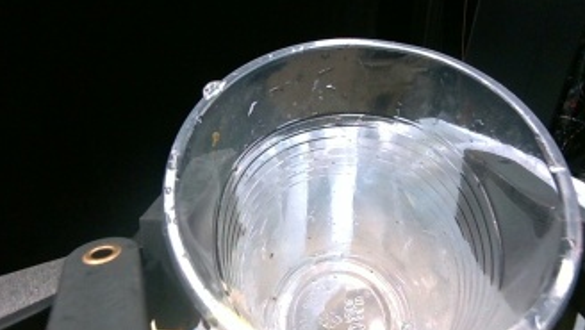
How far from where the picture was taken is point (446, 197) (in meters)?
0.116

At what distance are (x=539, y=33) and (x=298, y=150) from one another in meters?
1.548

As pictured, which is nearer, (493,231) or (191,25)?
(493,231)

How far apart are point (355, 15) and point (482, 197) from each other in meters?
1.252

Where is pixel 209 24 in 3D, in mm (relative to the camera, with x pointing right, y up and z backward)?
(-222, 379, -1037)

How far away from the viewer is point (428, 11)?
1.313m

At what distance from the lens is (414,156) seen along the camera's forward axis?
0.407 feet

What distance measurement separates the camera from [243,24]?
1.079 m

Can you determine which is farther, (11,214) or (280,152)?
(11,214)

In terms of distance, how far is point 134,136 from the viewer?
1087 millimetres

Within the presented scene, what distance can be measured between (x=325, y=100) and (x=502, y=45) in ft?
5.036

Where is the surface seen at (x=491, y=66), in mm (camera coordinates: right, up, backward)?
(767, 378, -1436)

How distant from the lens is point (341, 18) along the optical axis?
3.991 feet

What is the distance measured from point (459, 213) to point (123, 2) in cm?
101.4

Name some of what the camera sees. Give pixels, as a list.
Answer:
- clear ribbed plastic cup [362,231]

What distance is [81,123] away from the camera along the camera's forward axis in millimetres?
1015

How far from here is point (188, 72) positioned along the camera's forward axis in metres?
1.070

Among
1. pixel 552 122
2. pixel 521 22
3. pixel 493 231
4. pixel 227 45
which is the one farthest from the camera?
pixel 552 122
